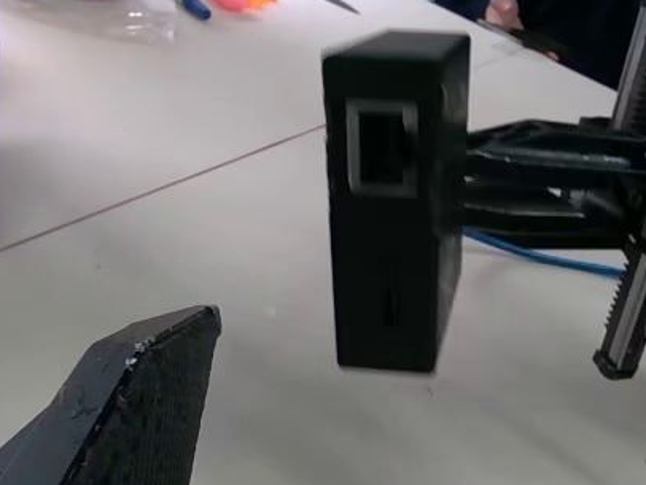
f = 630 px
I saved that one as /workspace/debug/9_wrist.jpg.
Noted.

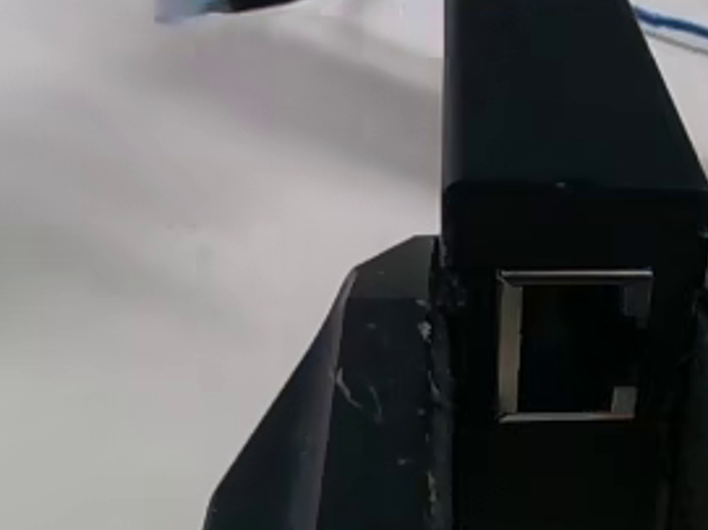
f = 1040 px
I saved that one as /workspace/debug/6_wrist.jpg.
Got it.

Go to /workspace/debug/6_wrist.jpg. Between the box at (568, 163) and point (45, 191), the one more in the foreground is the box at (568, 163).
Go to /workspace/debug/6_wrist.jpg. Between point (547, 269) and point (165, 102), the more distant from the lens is point (165, 102).
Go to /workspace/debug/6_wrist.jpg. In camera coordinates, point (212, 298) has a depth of 29 cm.
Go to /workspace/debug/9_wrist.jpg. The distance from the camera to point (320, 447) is 23 cm.
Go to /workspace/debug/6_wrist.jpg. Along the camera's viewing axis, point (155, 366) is 27 cm out.
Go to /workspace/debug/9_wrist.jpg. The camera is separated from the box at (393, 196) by 12 cm.
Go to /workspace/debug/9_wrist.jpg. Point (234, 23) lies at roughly 56 cm from the camera.
